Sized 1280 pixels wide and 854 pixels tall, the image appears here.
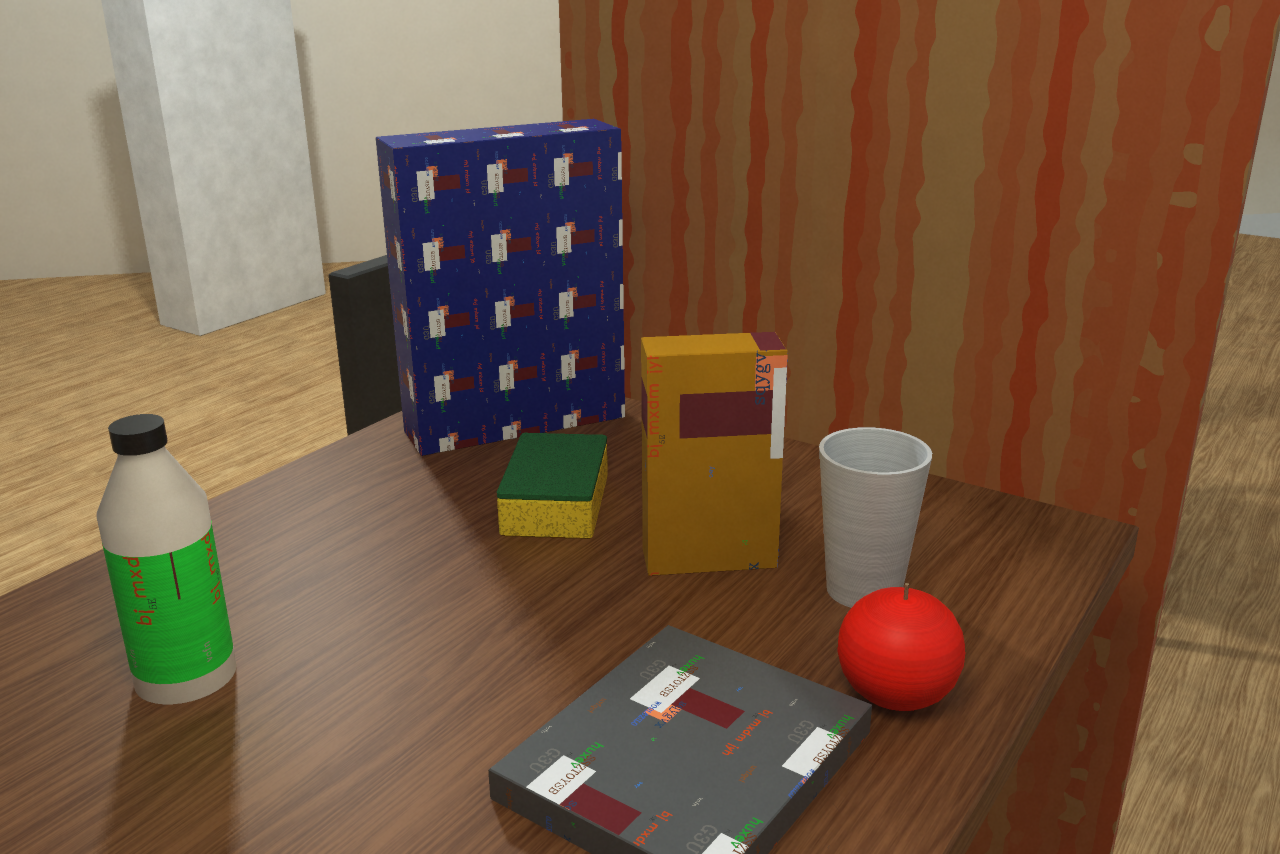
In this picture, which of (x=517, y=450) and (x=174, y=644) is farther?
(x=517, y=450)

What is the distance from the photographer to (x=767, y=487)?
0.832 m

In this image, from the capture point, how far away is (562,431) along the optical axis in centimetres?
108.8

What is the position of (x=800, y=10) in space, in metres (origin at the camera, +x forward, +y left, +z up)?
(1.071, -0.147, 0.381)

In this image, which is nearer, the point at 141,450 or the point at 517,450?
the point at 141,450

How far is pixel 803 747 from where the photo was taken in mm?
644

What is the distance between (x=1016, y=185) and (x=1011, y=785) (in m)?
0.627

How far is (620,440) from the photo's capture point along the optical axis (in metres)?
1.069

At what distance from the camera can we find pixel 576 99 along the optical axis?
4.080ft

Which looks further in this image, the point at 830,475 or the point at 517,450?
the point at 517,450

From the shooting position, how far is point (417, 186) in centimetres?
95.1

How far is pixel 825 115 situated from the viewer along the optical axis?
1092 millimetres

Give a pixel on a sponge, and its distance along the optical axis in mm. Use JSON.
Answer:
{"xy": [553, 486], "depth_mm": 899}

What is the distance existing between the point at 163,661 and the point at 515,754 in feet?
0.758

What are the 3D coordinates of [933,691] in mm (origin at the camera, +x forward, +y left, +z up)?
(677, -170, -153)

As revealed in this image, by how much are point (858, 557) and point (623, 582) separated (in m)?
0.170

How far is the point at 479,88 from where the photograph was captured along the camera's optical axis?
13.527 feet

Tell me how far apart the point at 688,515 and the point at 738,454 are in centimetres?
5.8
